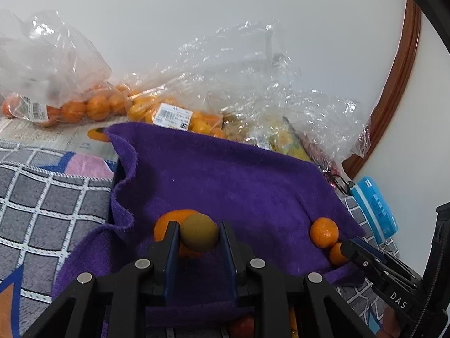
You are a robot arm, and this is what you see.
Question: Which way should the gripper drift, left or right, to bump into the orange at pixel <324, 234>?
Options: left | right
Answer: right

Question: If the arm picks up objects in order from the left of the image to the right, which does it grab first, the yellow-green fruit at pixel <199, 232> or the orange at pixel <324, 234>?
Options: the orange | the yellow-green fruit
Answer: the yellow-green fruit

